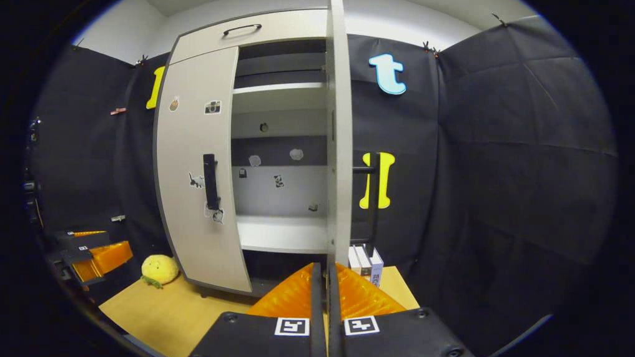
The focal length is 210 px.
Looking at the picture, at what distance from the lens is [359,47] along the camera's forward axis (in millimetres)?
517

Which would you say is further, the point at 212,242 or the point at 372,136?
the point at 372,136

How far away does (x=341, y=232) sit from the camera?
5.78 inches

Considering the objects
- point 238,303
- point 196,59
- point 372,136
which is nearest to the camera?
point 196,59

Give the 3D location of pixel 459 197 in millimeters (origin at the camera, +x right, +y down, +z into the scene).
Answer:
(454, 72, 523)

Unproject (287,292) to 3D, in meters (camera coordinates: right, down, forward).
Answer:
(-0.017, 0.074, 0.096)

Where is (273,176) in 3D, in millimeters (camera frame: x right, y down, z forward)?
(-110, -4, 493)

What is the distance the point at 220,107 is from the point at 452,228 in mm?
743

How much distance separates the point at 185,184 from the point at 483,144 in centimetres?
74.5

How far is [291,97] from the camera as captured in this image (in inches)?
14.44

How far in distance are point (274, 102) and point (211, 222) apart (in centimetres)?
30.5

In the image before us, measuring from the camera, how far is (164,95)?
0.285 metres

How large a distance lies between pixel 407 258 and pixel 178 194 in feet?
2.579

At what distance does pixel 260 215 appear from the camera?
498 mm

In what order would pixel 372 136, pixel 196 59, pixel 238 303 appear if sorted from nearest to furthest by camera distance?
pixel 196 59 → pixel 238 303 → pixel 372 136

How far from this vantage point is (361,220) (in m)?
0.612

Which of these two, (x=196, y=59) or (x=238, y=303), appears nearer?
(x=196, y=59)

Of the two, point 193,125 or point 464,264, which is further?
point 464,264

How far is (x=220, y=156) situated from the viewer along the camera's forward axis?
0.309 meters

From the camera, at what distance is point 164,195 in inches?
12.49

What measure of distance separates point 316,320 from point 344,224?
0.087m

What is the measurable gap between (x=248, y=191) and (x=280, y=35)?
0.414 m

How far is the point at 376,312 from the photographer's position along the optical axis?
7.2cm
